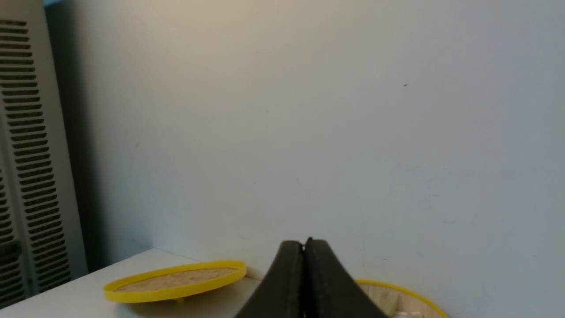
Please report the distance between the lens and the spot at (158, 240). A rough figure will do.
Around 105 centimetres

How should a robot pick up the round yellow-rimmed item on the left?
Grip it gently by its rim.

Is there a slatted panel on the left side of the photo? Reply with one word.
Yes

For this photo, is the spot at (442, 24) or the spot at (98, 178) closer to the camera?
The spot at (442, 24)

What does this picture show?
A dark gripper points toward a pale surface with two yellow-rimmed round items on it, in front of a plain light wall with a slatted grey panel at the left.

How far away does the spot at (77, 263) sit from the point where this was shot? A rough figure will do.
Around 112 centimetres

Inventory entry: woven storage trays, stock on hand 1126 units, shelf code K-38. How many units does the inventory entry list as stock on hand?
The entry lists 1126 units on hand.

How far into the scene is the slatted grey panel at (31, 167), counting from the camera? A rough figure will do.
Around 100 centimetres

